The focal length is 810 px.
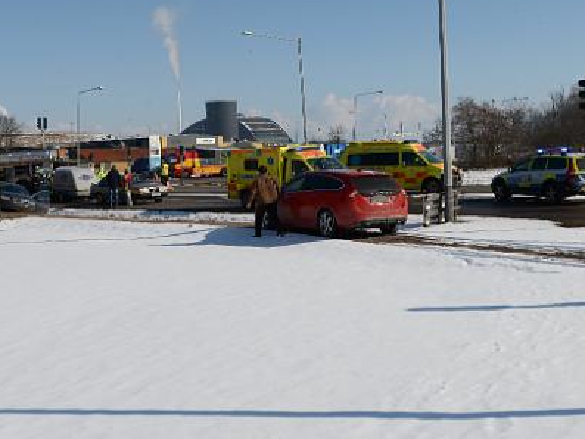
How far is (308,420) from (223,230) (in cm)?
1494

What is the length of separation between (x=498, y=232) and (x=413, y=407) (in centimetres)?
1307

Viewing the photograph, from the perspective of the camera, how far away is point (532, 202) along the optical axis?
28.2 meters

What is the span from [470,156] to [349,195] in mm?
48093

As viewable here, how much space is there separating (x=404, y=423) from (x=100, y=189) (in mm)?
31075

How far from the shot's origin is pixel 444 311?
9.96 metres

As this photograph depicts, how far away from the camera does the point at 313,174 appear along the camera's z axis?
62.4 feet

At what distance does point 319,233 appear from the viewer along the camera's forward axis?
18.7m

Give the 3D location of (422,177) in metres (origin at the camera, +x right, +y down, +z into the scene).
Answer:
(4.64, -1.51, 28.91)

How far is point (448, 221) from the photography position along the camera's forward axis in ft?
67.8

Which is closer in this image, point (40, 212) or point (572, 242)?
point (572, 242)

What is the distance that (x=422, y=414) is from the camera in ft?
19.8

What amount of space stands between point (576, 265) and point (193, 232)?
10695mm

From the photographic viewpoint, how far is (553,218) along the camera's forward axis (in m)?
21.9

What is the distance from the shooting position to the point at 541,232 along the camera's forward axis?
1830cm

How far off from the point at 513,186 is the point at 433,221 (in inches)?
345

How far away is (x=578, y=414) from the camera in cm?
587

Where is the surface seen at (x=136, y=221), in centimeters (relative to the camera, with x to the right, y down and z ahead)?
(-481, 5, 2521)

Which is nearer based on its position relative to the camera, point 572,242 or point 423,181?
point 572,242

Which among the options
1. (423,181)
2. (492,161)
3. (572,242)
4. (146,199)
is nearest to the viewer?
(572,242)

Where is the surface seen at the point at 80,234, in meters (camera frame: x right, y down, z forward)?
(-5.76, 0.40, 22.24)

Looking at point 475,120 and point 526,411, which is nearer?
point 526,411

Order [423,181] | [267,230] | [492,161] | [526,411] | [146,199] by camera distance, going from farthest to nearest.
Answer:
[492,161]
[146,199]
[423,181]
[267,230]
[526,411]
